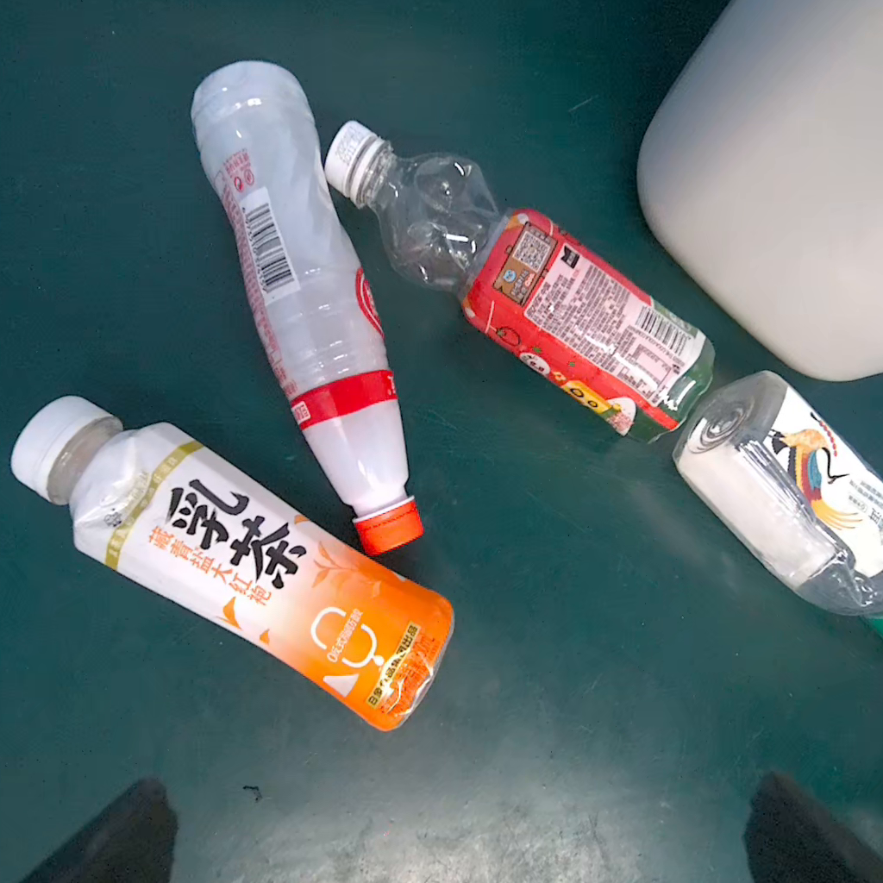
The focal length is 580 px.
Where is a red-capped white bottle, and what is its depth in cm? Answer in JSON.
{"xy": [254, 121], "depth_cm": 24.3}
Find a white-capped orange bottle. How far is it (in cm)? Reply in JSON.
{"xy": [179, 522], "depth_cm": 22.3}
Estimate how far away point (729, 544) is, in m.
0.34
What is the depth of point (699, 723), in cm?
32.3
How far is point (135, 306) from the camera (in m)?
0.28
